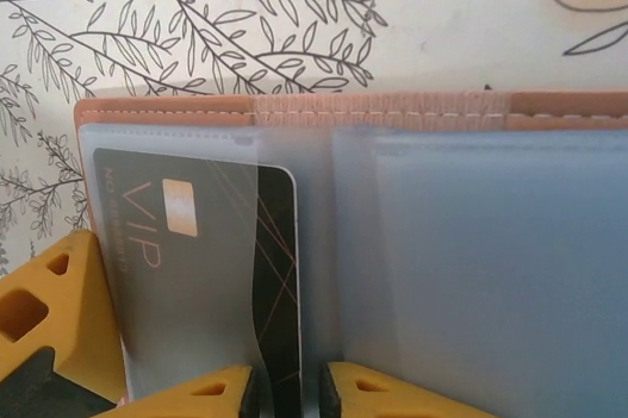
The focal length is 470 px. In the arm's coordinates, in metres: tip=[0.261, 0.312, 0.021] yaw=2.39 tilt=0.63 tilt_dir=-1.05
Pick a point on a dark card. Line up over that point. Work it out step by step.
Dark card: pixel (204, 276)
Going straight down, the gripper lands at: (291, 386)
Error right in the picture ~ -0.021 m
Error up in the picture ~ 0.019 m
Picture right, in the arm's axes = (cos(yaw), sin(yaw)) = (cos(2.39), sin(2.39)) = (-0.731, 0.683)
Picture up, in the arm's axes = (-sin(yaw), cos(yaw)) = (-0.683, -0.731)
Move = error right * picture right + error up * picture up = -0.021 * (-0.731, 0.683) + 0.019 * (-0.683, -0.731) = (0.002, -0.028) m
New position = tip + move = (0.261, 0.312) + (0.002, -0.028) = (0.263, 0.284) m
Distance to move = sqrt(0.002**2 + (-0.028)**2) = 0.028 m
Lined up before moving (within 0.02 m)? 0.028 >= 0.02, so no
